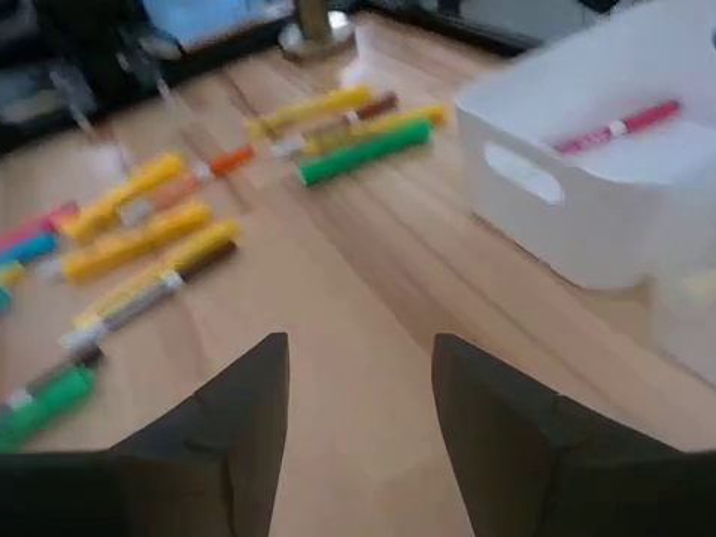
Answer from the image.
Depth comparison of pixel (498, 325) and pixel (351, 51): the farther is pixel (351, 51).
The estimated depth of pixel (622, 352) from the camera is 25.4 cm.
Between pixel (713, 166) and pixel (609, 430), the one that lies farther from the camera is pixel (713, 166).
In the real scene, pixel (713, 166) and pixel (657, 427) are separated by 11.8 cm, point to point.
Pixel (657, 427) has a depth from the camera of 22.5 cm.
